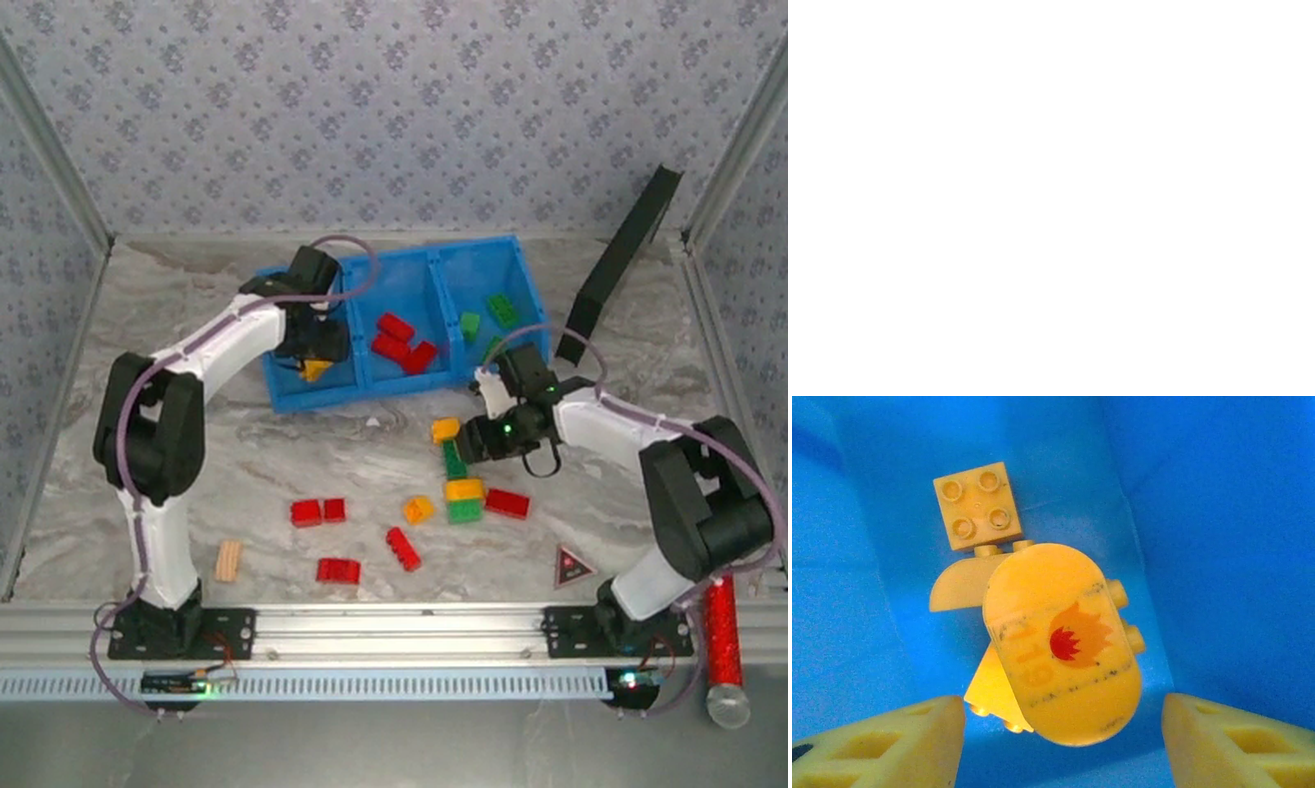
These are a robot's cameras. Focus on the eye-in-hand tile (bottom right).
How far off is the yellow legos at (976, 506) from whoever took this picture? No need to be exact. Along the camera's viewing axis, the yellow legos at (976, 506) is 14 cm out.
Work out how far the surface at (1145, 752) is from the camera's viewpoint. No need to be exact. Seen from the camera, the surface at (1145, 752) lies at a depth of 16 cm.
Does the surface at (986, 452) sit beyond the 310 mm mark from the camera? No
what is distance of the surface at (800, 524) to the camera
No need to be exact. The estimated depth of the surface at (800, 524) from the camera is 12 cm.
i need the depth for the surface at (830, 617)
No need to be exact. The z-distance from the camera to the surface at (830, 617) is 12 cm.
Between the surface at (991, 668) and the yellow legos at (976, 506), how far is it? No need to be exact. The 3D distance between the yellow legos at (976, 506) and the surface at (991, 668) comes to 7 cm.
